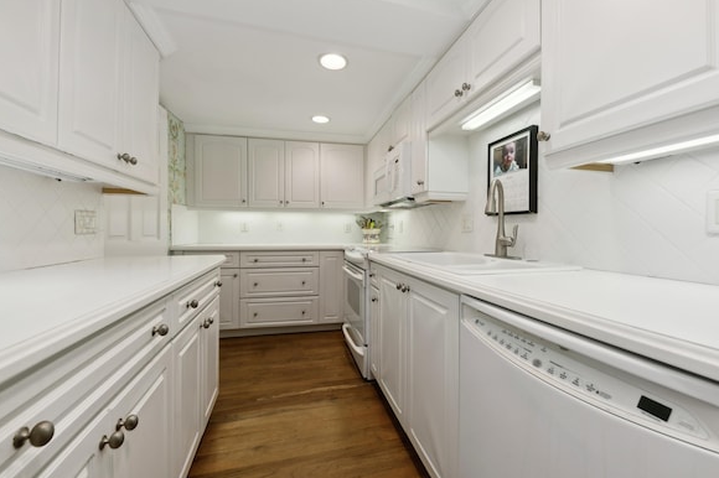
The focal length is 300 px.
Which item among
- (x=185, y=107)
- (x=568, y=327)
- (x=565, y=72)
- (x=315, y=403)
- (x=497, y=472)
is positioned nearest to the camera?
(x=568, y=327)

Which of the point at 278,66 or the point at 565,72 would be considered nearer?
the point at 565,72

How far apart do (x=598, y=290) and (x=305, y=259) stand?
2.77 meters

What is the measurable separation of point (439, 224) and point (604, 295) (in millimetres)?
1717

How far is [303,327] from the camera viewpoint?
3.34 meters

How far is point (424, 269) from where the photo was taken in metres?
1.24

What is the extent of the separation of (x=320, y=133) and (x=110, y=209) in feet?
7.02

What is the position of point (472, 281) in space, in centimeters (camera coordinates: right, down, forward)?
(35, 13, 93)

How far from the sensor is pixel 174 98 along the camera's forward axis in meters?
2.67

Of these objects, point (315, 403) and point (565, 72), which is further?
point (315, 403)

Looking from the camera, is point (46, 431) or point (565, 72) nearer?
point (46, 431)

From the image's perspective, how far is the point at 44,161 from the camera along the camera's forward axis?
1003 millimetres

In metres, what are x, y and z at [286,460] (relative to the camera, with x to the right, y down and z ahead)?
(-0.33, 1.01, 1.41)

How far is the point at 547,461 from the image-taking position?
0.62 meters

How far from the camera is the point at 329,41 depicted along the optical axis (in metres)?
1.76

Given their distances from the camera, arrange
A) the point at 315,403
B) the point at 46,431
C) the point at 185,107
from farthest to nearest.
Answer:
1. the point at 185,107
2. the point at 315,403
3. the point at 46,431

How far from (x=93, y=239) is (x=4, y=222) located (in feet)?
1.92

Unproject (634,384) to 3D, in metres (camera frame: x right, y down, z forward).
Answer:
(0.45, 0.24, 0.48)

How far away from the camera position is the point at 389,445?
1491mm

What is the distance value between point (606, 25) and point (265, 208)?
3.32 m

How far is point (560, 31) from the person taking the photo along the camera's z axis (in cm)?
96

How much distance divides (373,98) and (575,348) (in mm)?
2464

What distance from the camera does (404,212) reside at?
319 cm
